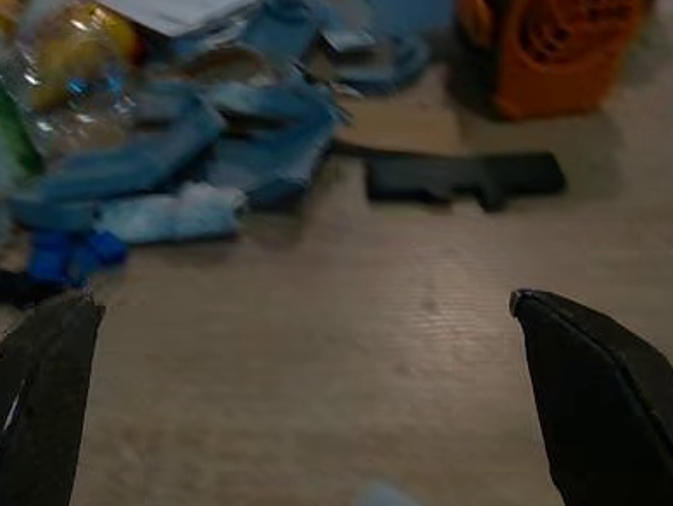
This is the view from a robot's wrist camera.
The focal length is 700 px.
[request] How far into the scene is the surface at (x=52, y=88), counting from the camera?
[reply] roughly 0.308 m
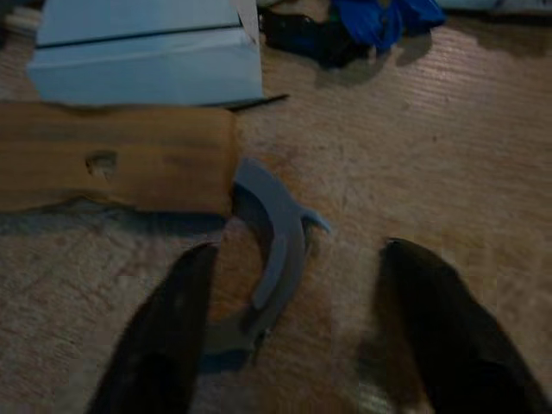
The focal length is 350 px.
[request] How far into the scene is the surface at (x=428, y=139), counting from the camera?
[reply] roughly 0.122 m
